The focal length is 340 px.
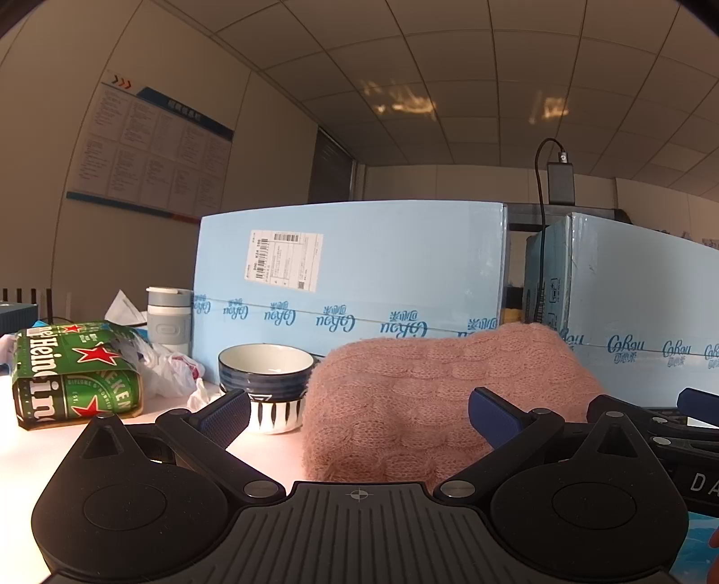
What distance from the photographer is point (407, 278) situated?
1.215ft

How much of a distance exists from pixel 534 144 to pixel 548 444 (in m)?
3.898

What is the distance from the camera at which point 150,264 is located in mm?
1771

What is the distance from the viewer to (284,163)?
113.01 inches

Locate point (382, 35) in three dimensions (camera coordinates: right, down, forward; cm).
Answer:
(14.7, -191.6, 175.8)

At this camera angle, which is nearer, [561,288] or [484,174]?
[561,288]

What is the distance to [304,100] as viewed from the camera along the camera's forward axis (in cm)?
275.1

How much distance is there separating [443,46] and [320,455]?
2.605 meters

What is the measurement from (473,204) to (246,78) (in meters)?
2.773

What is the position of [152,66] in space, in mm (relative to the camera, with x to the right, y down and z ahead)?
(-1316, -1536, 1378)

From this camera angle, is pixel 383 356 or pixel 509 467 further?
pixel 383 356

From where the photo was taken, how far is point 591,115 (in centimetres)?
209.9

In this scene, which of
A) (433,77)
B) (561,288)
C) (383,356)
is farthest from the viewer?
(433,77)

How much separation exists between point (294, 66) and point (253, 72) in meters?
0.369

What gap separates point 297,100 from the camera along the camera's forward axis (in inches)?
108.65

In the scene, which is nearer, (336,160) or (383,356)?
(383,356)

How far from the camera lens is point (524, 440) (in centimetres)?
8.0

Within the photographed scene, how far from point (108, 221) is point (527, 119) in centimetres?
344.6

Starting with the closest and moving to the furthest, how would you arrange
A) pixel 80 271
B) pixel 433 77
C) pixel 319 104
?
pixel 80 271 → pixel 433 77 → pixel 319 104

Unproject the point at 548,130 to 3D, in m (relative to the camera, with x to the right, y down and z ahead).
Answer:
(1.873, -1.790, 2.616)

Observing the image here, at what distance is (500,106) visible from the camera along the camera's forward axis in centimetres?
244.6

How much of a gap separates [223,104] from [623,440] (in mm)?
2758

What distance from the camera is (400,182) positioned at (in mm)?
4261
